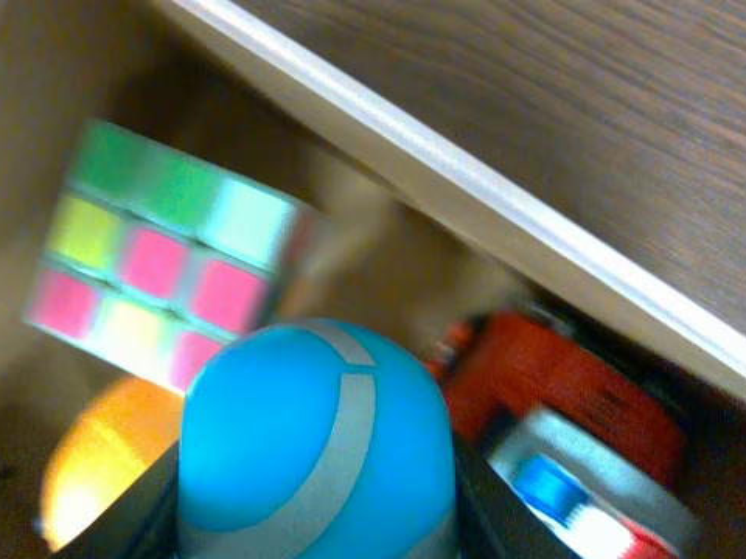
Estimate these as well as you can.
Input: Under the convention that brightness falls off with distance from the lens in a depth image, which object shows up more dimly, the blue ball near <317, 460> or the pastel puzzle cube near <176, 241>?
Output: the pastel puzzle cube
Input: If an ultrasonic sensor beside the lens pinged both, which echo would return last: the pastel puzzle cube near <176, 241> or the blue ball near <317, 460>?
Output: the pastel puzzle cube
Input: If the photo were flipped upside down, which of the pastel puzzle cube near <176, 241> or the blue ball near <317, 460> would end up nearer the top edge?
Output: the blue ball
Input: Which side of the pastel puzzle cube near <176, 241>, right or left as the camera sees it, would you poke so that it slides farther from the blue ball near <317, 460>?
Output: right
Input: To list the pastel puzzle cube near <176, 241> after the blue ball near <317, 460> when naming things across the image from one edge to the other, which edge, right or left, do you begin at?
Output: right
